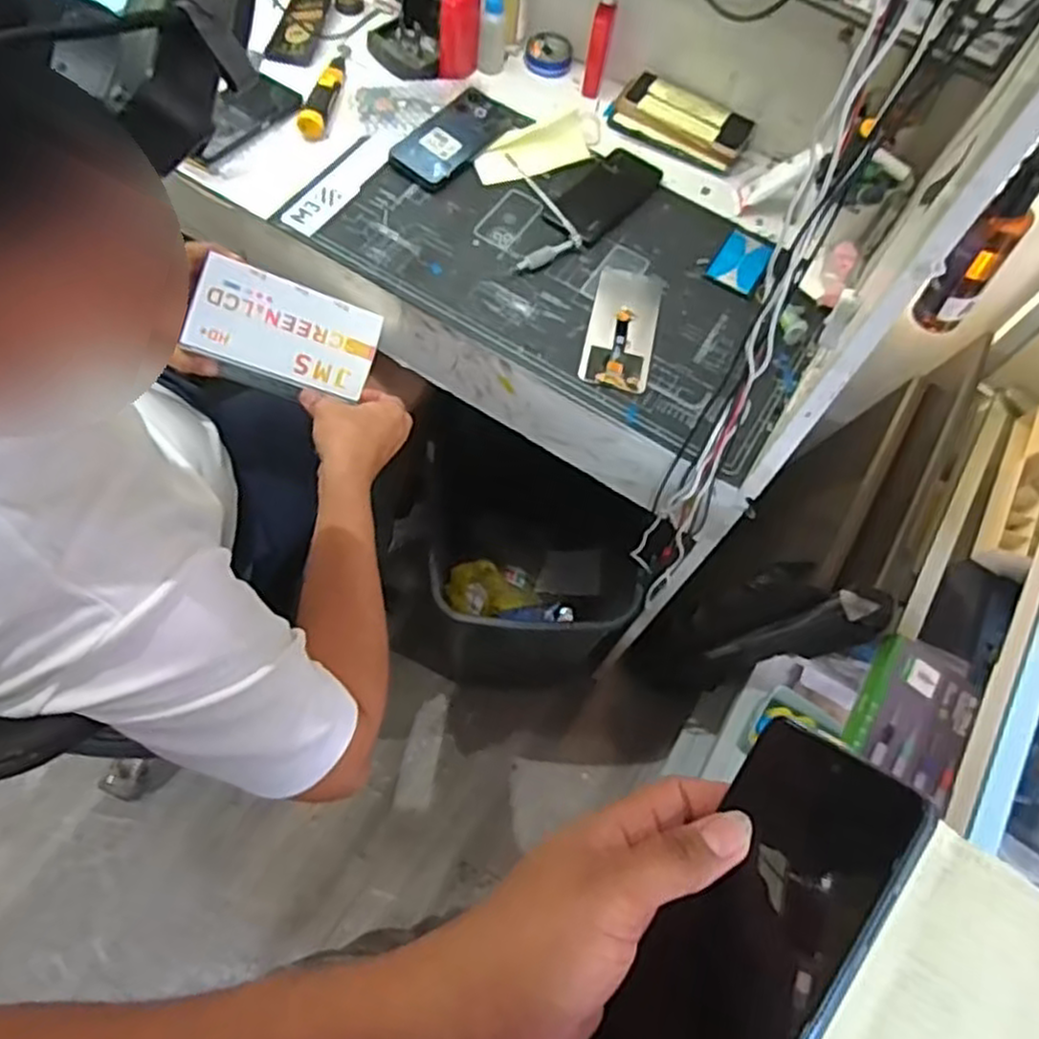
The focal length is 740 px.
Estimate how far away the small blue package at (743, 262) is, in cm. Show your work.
Edge pixels: (752, 235), (727, 288)
Real span across the view ≈ 6.8 cm
Span in the image = √((752 − 727)² + (288 − 235)²) = 59 px
Depth = focal length × real span ÷ span in the image = 740 × 6.8 ÷ 59 = 85.3 cm
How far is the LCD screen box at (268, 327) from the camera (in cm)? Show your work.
Edge pixels: (188, 304), (371, 364)
Real span across the view ≈ 19.5 cm
Span in the image = √((371 − 188)² + (364 − 304)²) = 193 px
Depth = focal length × real span ÷ span in the image = 740 × 19.5 ÷ 193 = 74.8 cm
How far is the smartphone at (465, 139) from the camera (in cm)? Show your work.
Edge pixels: (404, 176), (500, 103)
Real span across the view ≈ 14.6 cm
Span in the image = √((500 − 404)² + (176 − 103)²) = 121 px
Depth = focal length × real span ÷ span in the image = 740 × 14.6 ÷ 121 = 89.3 cm
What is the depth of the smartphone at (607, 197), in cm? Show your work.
Edge pixels: (582, 244), (661, 172)
Real span across the view ≈ 12.8 cm
Span in the image = √((661 − 582)² + (244 − 172)²) = 107 px
Depth = focal length × real span ÷ span in the image = 740 × 12.8 ÷ 107 = 88.5 cm
